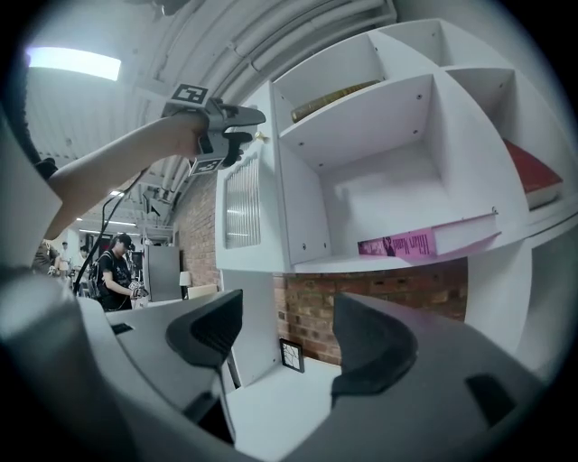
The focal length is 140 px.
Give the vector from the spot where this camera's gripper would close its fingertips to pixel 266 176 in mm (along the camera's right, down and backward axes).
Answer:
(-36, -165, -185)

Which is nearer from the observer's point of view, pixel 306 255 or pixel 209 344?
pixel 209 344

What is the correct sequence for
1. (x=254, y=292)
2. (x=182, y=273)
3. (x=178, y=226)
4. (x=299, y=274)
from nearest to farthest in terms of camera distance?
(x=254, y=292)
(x=299, y=274)
(x=182, y=273)
(x=178, y=226)

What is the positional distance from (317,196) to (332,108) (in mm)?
253

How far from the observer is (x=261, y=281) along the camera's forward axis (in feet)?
1.775

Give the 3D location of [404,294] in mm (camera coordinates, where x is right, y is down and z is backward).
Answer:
(383, 220, -338)

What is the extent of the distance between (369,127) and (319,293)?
589mm

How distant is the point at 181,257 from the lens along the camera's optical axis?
2.001 m

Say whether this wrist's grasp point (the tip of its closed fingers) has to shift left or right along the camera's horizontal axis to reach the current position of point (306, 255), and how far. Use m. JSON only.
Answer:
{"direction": "right", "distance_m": 0.053}

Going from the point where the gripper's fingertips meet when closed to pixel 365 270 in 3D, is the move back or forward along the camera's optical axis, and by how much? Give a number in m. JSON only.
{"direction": "forward", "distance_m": 0.070}

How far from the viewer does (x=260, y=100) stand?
36.2 cm

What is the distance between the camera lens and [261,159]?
311 millimetres

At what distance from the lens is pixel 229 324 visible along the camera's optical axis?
0.233 ft

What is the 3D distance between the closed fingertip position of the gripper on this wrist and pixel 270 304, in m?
0.531

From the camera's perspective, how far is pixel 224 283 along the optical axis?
414 mm

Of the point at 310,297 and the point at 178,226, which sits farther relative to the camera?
the point at 178,226

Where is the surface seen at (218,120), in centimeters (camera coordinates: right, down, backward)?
(-10.9, -17.1, -17.3)

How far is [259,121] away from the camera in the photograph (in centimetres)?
22.9

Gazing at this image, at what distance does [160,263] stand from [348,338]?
2.537 meters

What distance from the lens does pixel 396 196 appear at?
1.085 ft

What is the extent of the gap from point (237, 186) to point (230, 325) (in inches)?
15.12

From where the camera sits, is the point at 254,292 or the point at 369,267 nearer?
the point at 369,267

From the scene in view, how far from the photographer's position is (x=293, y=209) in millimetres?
301

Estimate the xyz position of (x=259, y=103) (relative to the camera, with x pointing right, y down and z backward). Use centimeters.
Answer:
(-8.9, -41.4, -36.2)

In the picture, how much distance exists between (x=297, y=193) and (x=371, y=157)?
0.966 ft

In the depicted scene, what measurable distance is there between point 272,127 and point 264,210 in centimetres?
22.0

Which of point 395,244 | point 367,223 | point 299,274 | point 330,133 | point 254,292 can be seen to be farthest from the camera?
point 299,274
